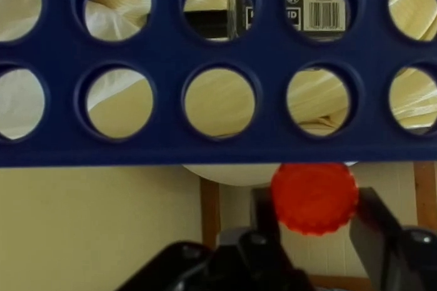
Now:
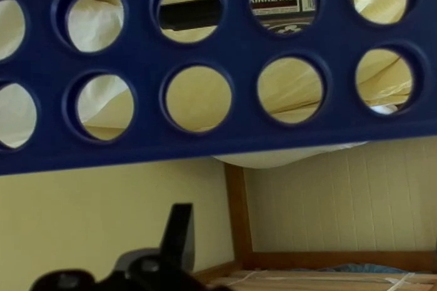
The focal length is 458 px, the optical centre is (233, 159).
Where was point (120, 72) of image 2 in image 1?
[140, 66]
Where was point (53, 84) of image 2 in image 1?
[66, 73]
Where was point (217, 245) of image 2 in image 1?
hidden
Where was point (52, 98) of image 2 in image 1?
[63, 87]
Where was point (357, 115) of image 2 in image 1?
[387, 132]
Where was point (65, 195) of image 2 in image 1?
[35, 199]
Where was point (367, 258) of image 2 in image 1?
[336, 284]
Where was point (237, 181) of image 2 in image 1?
[212, 199]
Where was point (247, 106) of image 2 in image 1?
[273, 114]
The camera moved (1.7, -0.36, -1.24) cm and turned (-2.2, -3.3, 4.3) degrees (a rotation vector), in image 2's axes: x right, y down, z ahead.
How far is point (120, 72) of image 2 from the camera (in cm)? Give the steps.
Match in image 1: (140, 66)
Lens distortion: small
Without the rotation = (140, 66) rotated by (2.2, 3.3, -4.3) degrees = (159, 55)
Disparity in x = 159 - 120 = 39 px
Pixels from centre = 159 - 233 = -74 px
Depth = (focal length * move right - pixels from centre * move ahead) / disparity = (458 * 1.7 - (-74) * (-1.24)) / 39 = (778.6 - 91.76) / 39 = 686.84 / 39 = 17.6 cm
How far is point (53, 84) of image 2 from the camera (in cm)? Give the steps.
Match in image 1: (66, 73)
Lens distortion: small
Without the rotation = (66, 73) rotated by (2.2, 3.3, -4.3) degrees = (88, 68)
Disparity in x = 88 - 53 = 35 px
Pixels from centre = 88 - 233 = -145 px
Depth = (focal length * move right - pixels from centre * move ahead) / disparity = (458 * 1.7 - (-145) * (-1.24)) / 35 = (778.6 - 179.8) / 35 = 598.8 / 35 = 17.1 cm
